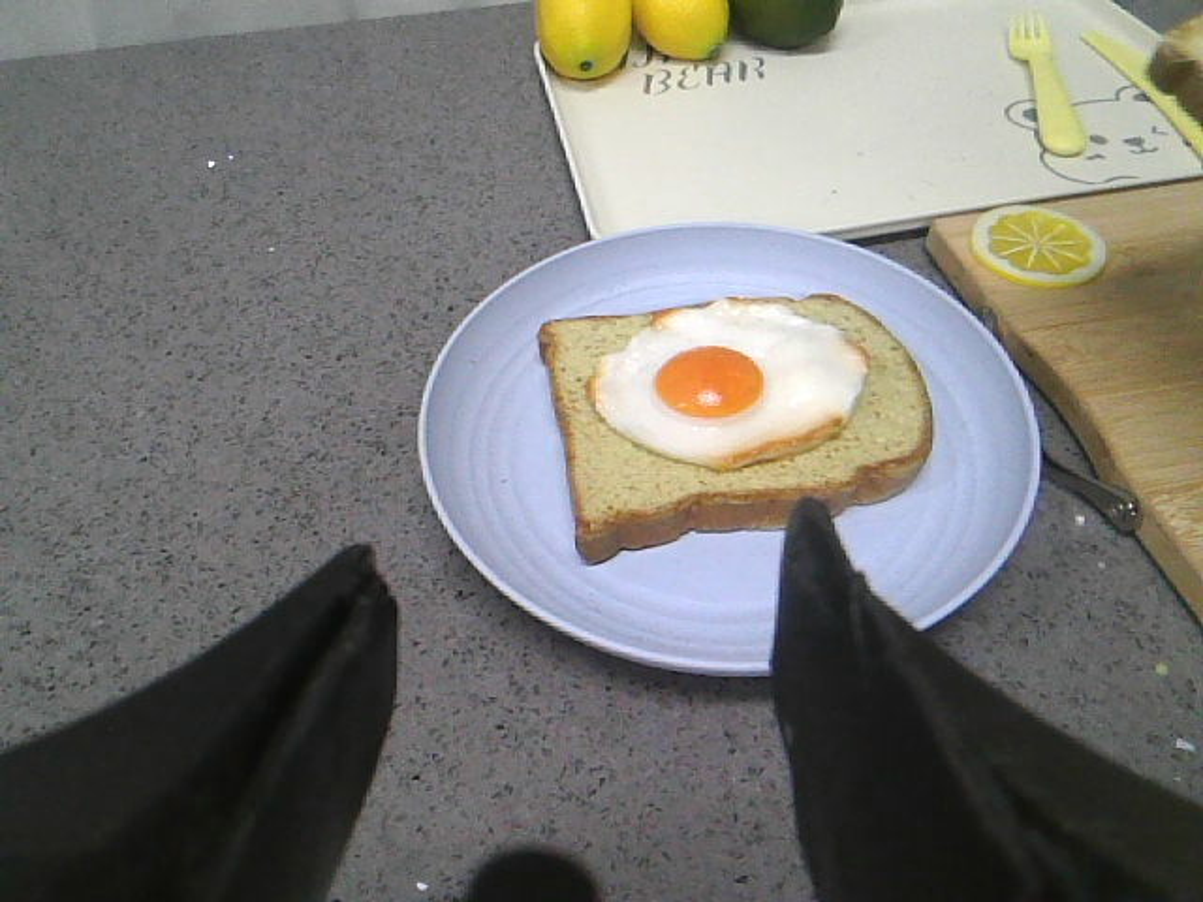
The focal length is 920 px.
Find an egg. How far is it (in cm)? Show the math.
Position in the image: (734, 384)
Endpoints: (625, 347), (846, 421)
Span in pixels = √((846 − 625)² + (421 − 347)²) = 233 px
Actual span ≈ 9.1 cm
Distance = focal length × actual span / span in pixels = 920 × 9.1 / 233 = 35.9 cm
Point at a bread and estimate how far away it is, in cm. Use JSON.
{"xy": [636, 498], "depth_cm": 32.4}
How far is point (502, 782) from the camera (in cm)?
27.9
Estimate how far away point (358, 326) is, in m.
0.436
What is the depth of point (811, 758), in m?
0.105
